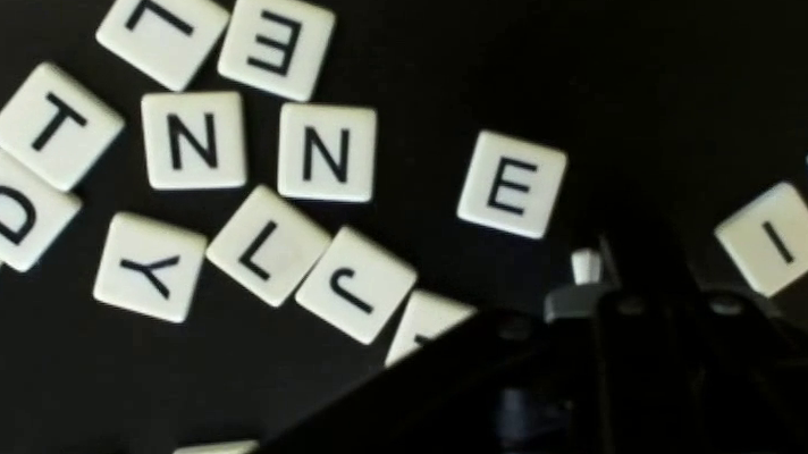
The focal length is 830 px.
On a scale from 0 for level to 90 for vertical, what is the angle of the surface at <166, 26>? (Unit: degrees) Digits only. 0
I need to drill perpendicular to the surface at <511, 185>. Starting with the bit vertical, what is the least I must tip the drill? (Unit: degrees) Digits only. 0
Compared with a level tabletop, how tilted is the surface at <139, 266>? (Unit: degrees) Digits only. 1
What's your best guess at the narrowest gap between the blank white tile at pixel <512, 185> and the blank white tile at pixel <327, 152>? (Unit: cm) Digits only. 1.8
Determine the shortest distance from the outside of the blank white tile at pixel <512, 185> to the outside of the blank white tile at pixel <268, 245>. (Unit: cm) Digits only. 2.7
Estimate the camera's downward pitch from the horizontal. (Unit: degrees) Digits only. 75
